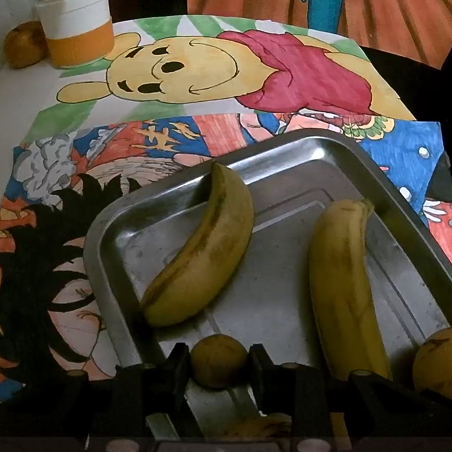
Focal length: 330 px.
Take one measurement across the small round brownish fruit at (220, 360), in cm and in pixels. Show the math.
Actual size ≈ 2.8 cm
Opposite edges: (220, 333), (220, 390)
Size in the image = 390 - 333 = 57 px
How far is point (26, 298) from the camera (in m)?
0.180
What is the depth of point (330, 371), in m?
0.157
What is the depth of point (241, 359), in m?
0.149
